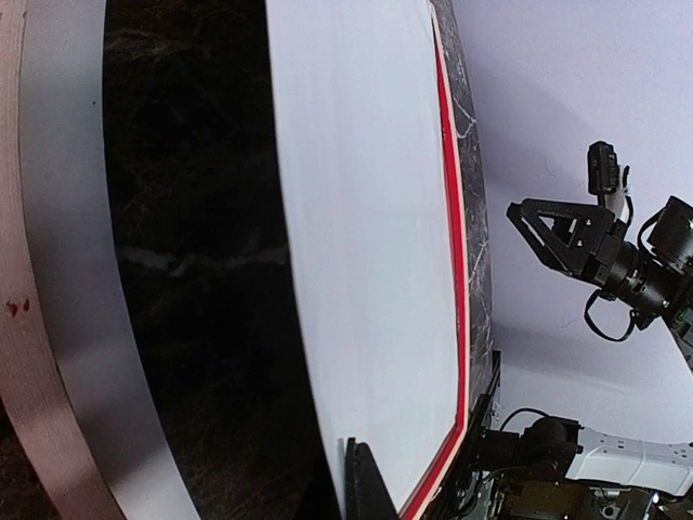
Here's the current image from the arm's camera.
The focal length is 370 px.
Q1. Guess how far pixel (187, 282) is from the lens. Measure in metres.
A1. Somewhere near 0.114 m.

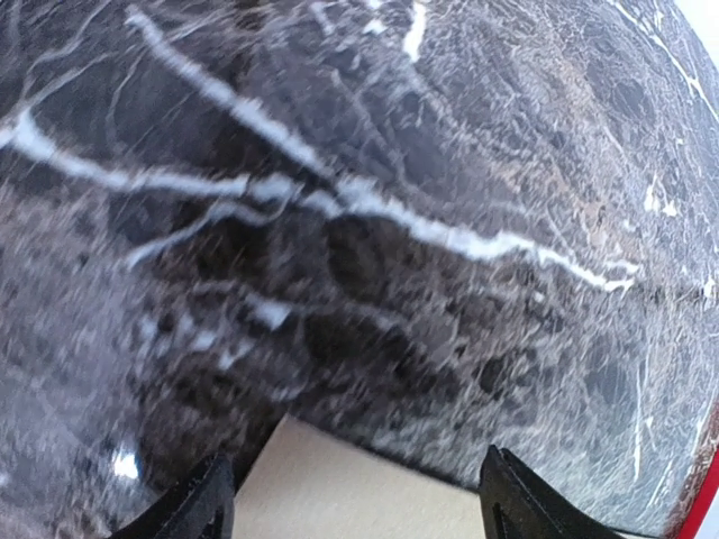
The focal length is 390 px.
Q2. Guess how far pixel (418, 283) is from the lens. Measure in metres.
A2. Somewhere near 0.113 m.

